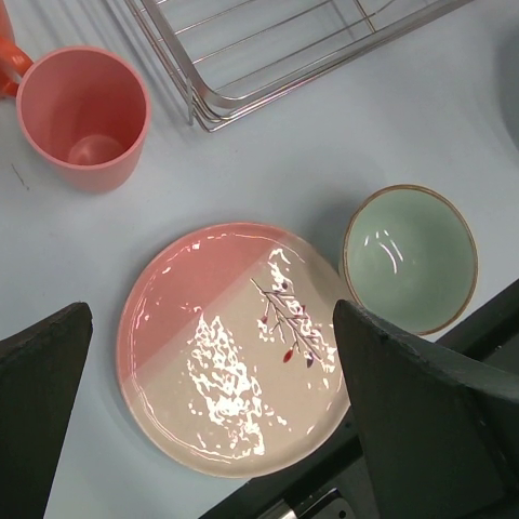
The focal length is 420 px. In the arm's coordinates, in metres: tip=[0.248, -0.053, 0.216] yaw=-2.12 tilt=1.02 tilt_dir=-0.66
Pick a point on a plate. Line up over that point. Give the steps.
Plate: pixel (231, 378)
Going straight down, the gripper lands at: (172, 316)
Error right in the picture ≈ 0.049 m
Error up in the picture ≈ -0.052 m
Picture right, in the arm's axes = (cos(yaw), sin(yaw)) = (cos(-2.12), sin(-2.12)) = (-0.522, -0.853)
Picture up, in the arm's axes = (-sin(yaw), cos(yaw)) = (0.853, -0.522)
Move = error right × picture right + error up × picture up = 0.049 × (-0.522, -0.853) + (-0.052) × (0.853, -0.522) = (-0.070, -0.015) m
New position = tip + move = (0.248, -0.053) + (-0.070, -0.015) = (0.178, -0.068) m
Distance to move = √((-0.070)² + (-0.015)²) = 0.072 m
Already lined up (within 0.02 m)? 0.072 ≥ 0.02, so no
